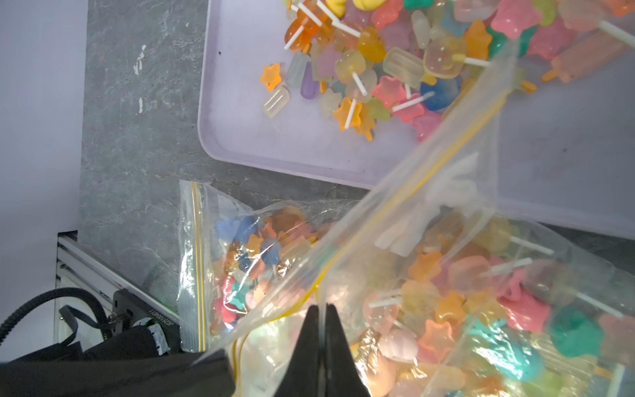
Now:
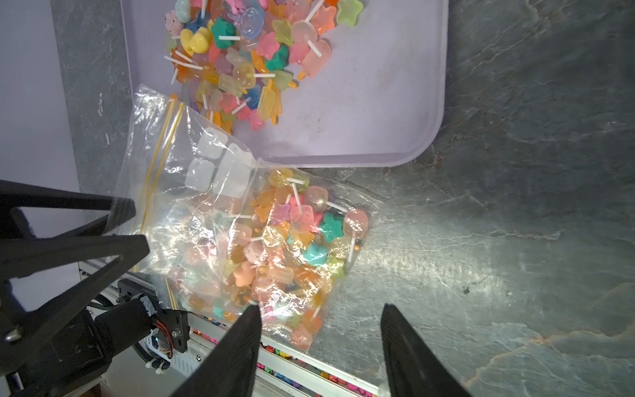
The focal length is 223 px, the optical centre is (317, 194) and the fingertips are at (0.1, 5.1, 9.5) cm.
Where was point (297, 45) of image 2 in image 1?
[560, 28]
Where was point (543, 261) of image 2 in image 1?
out of view
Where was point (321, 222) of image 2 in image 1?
[555, 320]
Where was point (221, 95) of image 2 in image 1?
[376, 79]
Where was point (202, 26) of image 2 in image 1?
out of view
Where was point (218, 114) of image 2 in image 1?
[359, 107]
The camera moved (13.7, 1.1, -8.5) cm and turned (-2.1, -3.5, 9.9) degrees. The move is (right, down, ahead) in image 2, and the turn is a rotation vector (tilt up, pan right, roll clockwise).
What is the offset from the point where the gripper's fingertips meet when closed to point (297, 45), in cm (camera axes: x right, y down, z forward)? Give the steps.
Match in image 1: (560, 28)
Lens distortion: small
Without the rotation = (560, 28) rotated by (2.1, 3.5, -9.9) degrees = (564, -43)
Shift in x = 564 - 297 = 267 px
Pixels from centre = 564 - 317 = 247 px
Depth = (focal length * move right - pixels from centre * move ahead) / shift = (223 * 13.7 - 247 * (-8.5)) / 267 = (3055.1 - (-2099.5)) / 267 = 5154.6 / 267 = 19.3 cm
Right of the camera: about -1.7 cm
Down from the camera: about -12.0 cm
From the fingertips = (right, down, depth) - fingertips = (-1.7, -12.0, 19.3) - (0.1, 5.1, 9.5) = (-1.8, -17.1, 9.8) cm
Would the fingertips close on that exact spot? no
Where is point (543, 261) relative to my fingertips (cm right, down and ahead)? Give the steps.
Match in image 1: out of view, so can't triangulate
Estimated depth: about 14.3 cm
Right of the camera: about 14.5 cm
Down from the camera: about 4.1 cm
From the fingertips = (right, down, depth) - fingertips = (14.5, 4.1, 14.3) - (0.1, 5.1, 9.5) = (14.4, -1.0, 4.8) cm
Would the fingertips close on that exact spot? no
